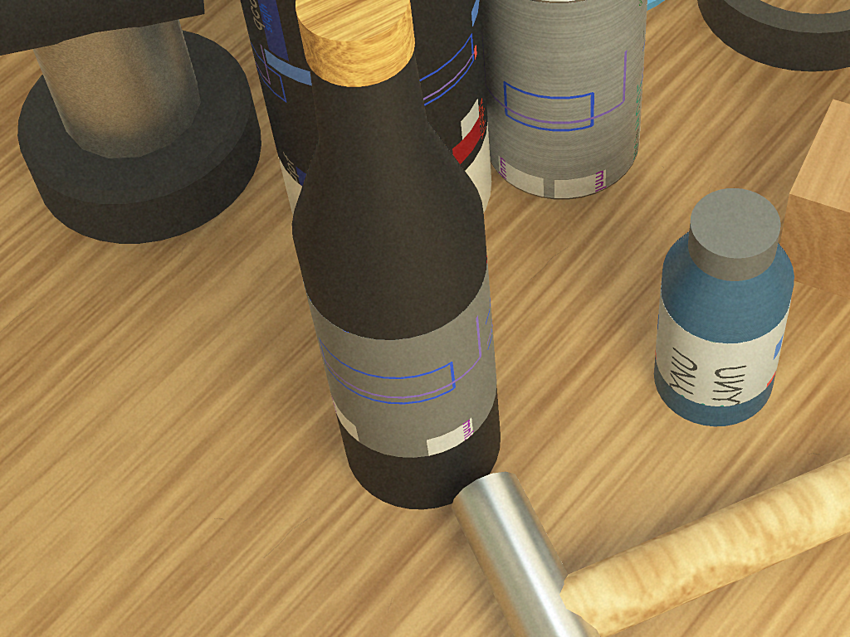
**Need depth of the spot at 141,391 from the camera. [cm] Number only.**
61.4

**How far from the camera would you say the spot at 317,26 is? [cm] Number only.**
39.6

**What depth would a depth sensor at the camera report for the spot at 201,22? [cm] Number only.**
72.9

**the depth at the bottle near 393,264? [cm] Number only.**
45.3

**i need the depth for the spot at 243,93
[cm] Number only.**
65.5

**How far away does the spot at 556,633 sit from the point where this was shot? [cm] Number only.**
51.4

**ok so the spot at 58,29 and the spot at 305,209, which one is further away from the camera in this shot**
spot at 58,29

